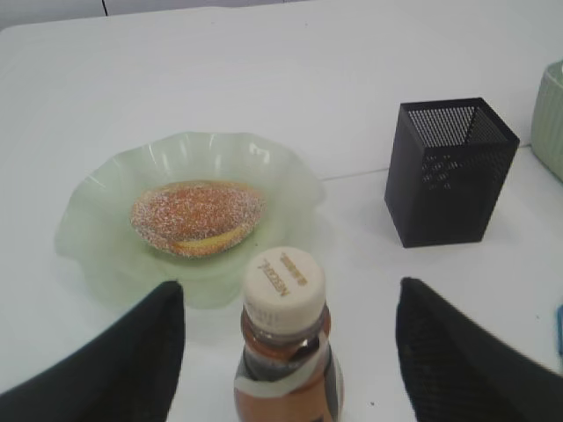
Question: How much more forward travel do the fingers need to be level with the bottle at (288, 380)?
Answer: Estimated 40mm.

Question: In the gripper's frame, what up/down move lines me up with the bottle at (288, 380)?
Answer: Move 63mm down.

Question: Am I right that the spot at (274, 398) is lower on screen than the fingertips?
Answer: Yes.

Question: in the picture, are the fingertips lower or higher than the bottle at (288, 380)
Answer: The fingertips are higher in the picture.

